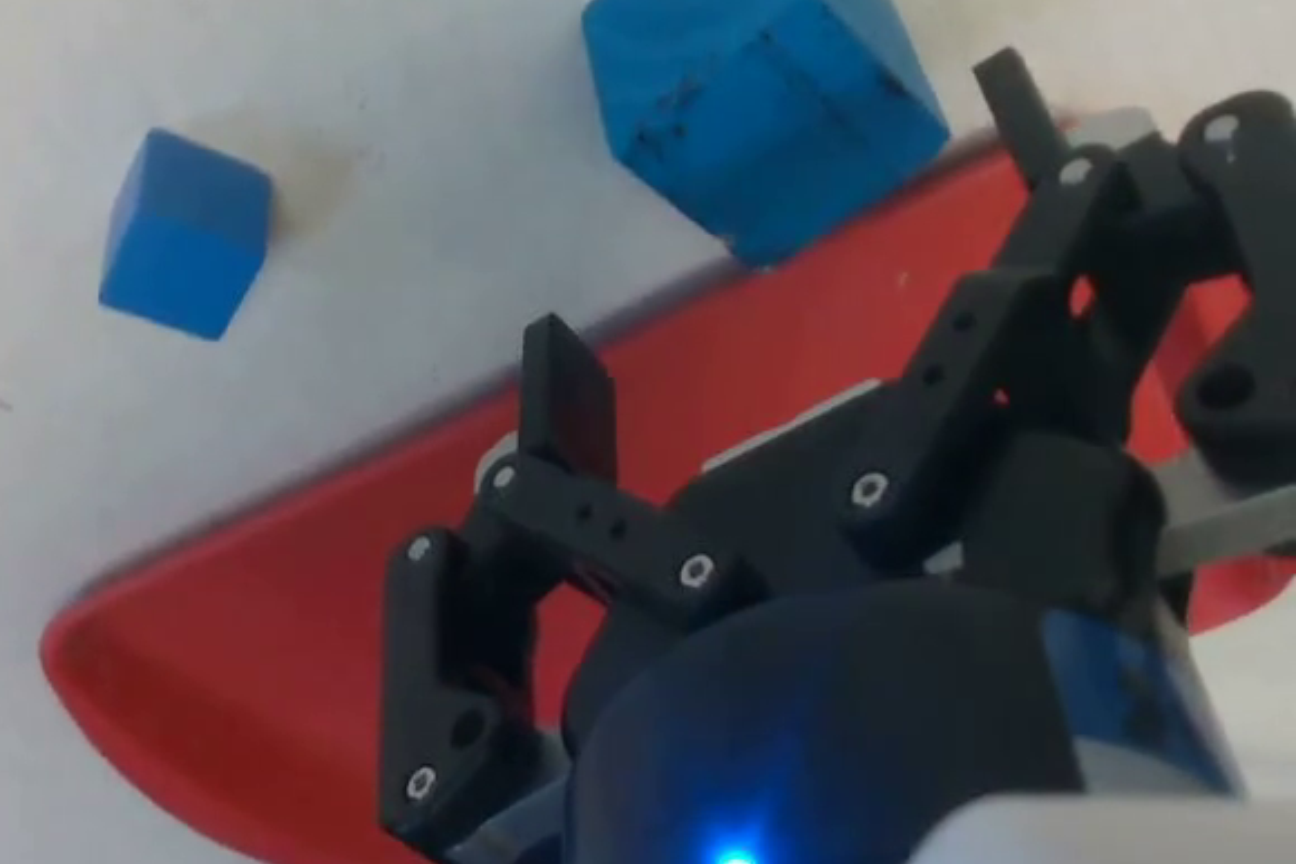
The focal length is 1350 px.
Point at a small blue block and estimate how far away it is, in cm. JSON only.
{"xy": [188, 231], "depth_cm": 28.7}
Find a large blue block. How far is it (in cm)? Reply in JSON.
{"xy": [763, 59], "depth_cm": 23.8}
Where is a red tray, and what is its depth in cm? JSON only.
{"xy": [316, 624], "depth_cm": 44.2}
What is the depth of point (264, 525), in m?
0.382
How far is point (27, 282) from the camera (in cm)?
32.7
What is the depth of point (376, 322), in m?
0.349
